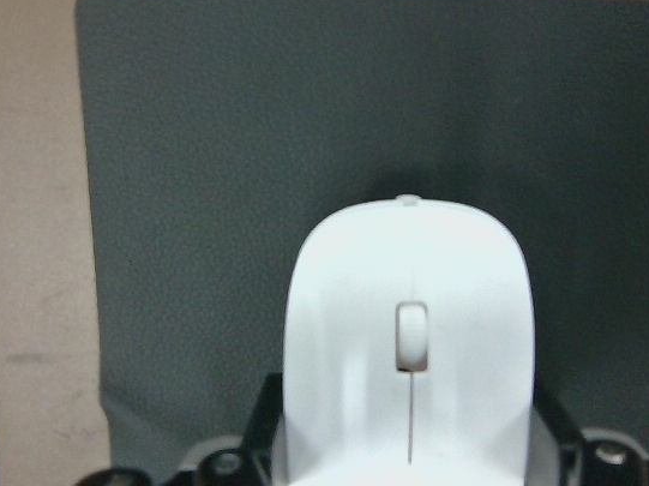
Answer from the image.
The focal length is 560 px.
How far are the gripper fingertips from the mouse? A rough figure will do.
5 centimeters
